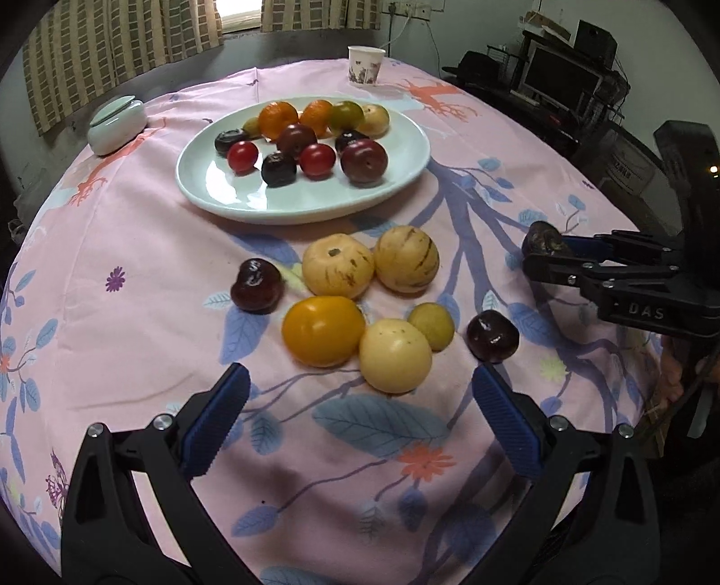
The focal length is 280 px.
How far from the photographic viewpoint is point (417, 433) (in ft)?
0.417

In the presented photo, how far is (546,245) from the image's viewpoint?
0.156m

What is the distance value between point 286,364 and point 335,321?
0.140ft

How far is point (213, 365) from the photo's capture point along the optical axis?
142mm

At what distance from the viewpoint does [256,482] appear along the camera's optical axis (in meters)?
0.107

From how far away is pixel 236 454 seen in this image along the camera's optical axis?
115 mm

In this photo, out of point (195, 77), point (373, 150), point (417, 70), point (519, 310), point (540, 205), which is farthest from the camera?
point (195, 77)

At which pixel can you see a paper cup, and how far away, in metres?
(366, 65), 0.396 metres

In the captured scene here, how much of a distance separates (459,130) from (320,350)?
36.2 centimetres

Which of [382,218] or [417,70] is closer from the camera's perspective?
[382,218]

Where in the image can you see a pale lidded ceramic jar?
[118, 126]

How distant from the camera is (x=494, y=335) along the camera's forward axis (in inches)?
5.57

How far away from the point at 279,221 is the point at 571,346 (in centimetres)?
23.2

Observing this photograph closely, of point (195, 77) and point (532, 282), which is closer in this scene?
point (532, 282)

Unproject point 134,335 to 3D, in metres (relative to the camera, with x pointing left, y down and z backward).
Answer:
(0.159, 0.035, -0.145)

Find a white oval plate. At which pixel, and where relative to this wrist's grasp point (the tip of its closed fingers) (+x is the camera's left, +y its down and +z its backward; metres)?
(225, 189), offset (0.124, -0.123, -0.093)

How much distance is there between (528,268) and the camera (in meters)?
0.158

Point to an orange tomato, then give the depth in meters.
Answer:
(323, 330), 0.128 meters

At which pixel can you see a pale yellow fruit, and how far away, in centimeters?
[395, 356], 12.4 centimeters

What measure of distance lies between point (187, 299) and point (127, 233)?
130mm

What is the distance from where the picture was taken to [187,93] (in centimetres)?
44.5

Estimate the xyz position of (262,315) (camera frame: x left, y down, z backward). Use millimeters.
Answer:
(60, 18, -162)
